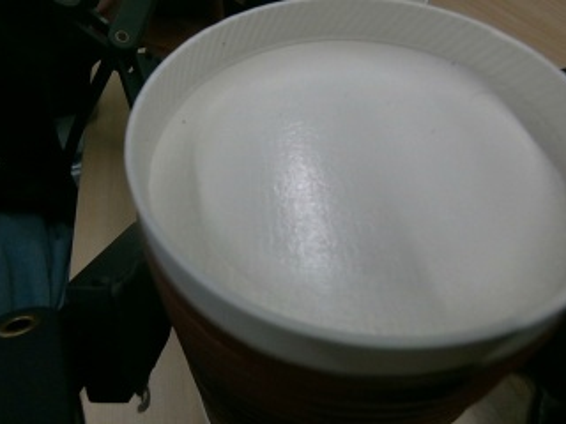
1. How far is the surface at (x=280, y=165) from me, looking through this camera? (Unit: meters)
0.087 m
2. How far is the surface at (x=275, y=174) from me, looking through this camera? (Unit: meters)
0.086 m
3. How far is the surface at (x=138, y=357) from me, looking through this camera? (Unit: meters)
0.075 m
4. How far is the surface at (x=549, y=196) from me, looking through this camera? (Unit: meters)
0.081 m
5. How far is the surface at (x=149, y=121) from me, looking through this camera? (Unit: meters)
0.083 m
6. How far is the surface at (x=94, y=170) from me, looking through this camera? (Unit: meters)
0.354 m
